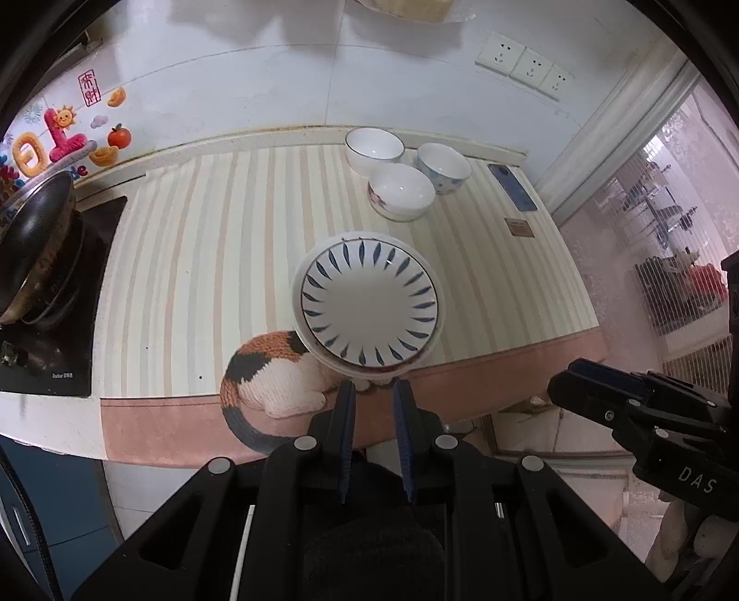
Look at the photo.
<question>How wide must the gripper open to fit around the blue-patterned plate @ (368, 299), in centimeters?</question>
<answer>19.1</answer>
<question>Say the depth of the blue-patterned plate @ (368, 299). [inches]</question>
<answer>15.0</answer>
